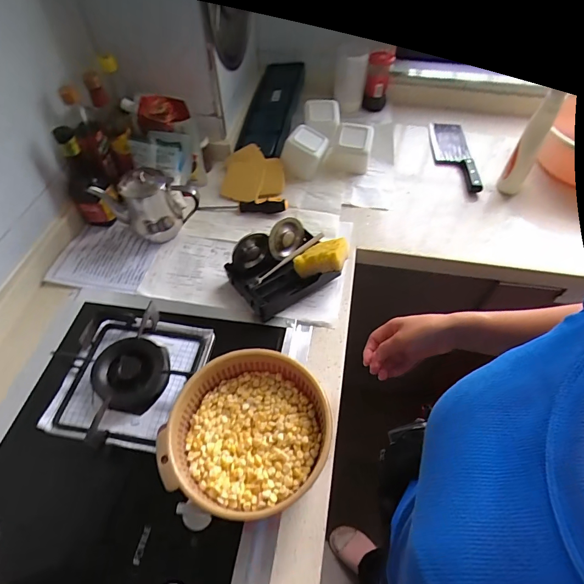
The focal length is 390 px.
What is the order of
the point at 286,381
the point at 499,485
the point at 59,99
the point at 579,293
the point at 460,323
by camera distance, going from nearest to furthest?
the point at 499,485 < the point at 460,323 < the point at 286,381 < the point at 59,99 < the point at 579,293

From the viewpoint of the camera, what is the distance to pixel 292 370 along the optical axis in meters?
0.556

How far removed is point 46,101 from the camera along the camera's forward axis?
0.654 metres

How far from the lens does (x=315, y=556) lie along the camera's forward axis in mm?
490

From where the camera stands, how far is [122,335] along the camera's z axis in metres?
0.665

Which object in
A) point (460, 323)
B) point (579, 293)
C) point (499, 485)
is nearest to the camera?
point (499, 485)

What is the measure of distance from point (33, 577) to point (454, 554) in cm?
66.7

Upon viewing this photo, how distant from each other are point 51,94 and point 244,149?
0.383m

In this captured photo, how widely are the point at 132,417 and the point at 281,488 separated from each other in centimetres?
24.7

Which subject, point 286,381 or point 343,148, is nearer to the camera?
point 286,381

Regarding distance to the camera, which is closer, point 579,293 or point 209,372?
point 209,372

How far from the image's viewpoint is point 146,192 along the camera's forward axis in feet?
2.392

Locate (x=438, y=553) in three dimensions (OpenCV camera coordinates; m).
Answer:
(0.091, 0.162, 0.241)

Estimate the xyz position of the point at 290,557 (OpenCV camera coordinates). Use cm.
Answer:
(-0.2, 33.5, 49.1)

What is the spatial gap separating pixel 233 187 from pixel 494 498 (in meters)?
0.847

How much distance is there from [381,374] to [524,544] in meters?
0.352

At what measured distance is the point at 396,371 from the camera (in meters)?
0.557

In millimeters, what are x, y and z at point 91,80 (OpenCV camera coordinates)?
(-360, -379, 696)

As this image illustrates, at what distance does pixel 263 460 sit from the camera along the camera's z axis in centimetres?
51.4

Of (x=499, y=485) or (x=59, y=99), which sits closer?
(x=499, y=485)

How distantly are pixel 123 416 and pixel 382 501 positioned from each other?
15.03 inches

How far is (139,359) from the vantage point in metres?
0.599

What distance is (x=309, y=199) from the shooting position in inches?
34.94
